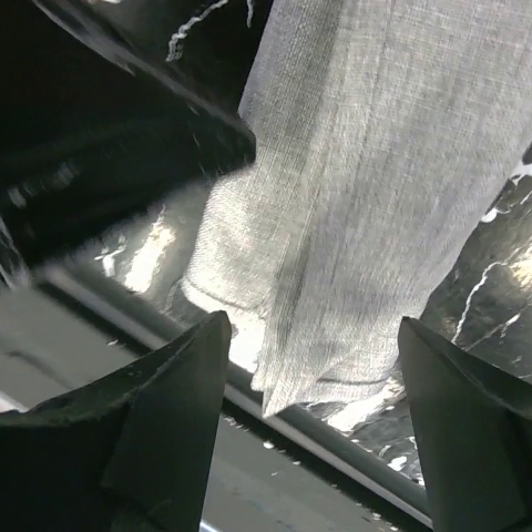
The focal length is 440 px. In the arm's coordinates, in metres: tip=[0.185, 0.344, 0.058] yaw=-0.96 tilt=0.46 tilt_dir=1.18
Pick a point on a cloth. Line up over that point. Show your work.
Cloth: pixel (392, 111)
Where the gripper would land: (309, 327)
Error right in the picture: about 0.022 m
Error up in the picture: about 0.069 m
Picture right, in the arm's axes = (cos(yaw), sin(yaw)) = (cos(-0.96), sin(-0.96)) = (0.574, -0.819)
Picture up, in the arm's axes = (-sin(yaw), cos(yaw)) = (0.819, 0.574)
Move = error right * picture right + error up * picture up = 0.022 * (0.574, -0.819) + 0.069 * (0.819, 0.574) = (0.069, 0.022) m
New position = tip + move = (0.185, 0.344) + (0.069, 0.022) = (0.254, 0.366) m
Length of the move = sqrt(0.069^2 + 0.022^2) = 0.072 m
Already lined up (within 0.02 m)? 0.072 >= 0.02, so no
